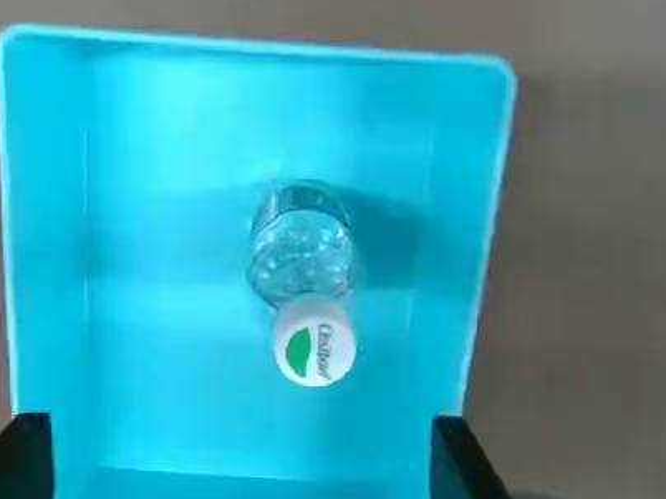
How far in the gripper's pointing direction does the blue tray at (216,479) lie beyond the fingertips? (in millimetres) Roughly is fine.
Still 289 millimeters.

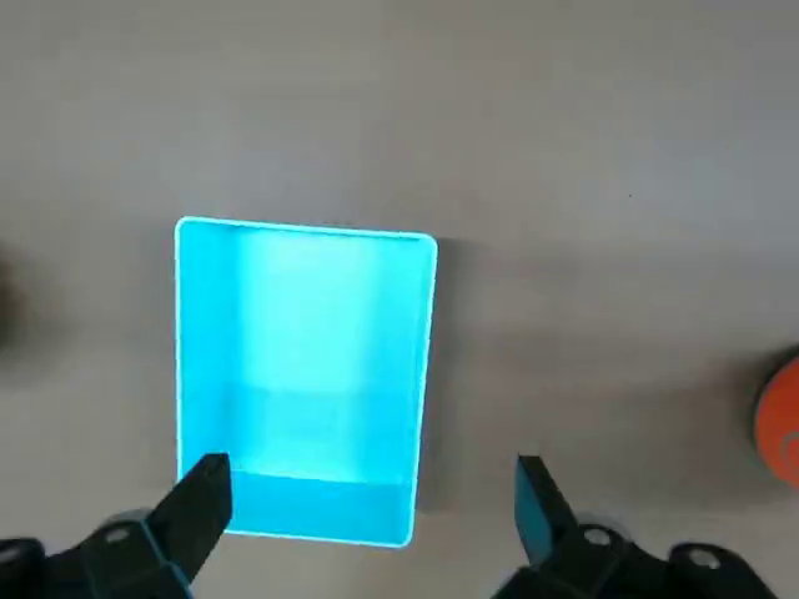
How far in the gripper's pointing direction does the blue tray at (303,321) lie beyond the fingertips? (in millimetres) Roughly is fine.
Still 403 millimeters.

